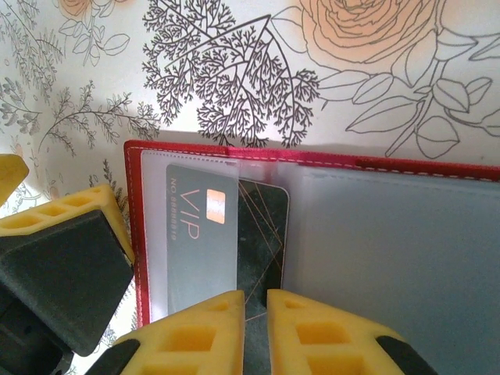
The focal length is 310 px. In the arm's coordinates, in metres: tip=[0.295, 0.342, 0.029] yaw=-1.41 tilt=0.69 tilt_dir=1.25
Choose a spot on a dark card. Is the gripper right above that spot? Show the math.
Dark card: pixel (262, 234)
Going straight down, the gripper lands at: (273, 290)
Offset right in the picture ≈ -0.004 m
Offset up in the picture ≈ 0.019 m
Picture right, in the arm's axes = (cos(yaw), sin(yaw)) = (cos(-1.41), sin(-1.41)) = (0.160, -0.987)
Picture up, in the arm's axes = (-sin(yaw), cos(yaw)) = (0.987, 0.160)
Move = offset right × picture right + offset up × picture up = -0.004 × (0.160, -0.987) + 0.019 × (0.987, 0.160) = (0.018, 0.007) m
Target = tip + move = (0.295, 0.342) + (0.018, 0.007) = (0.313, 0.349) m
Distance to move = √(0.018² + 0.007²) = 0.019 m
Lined up (within 0.02 m)? 0.019 < 0.02, so yes
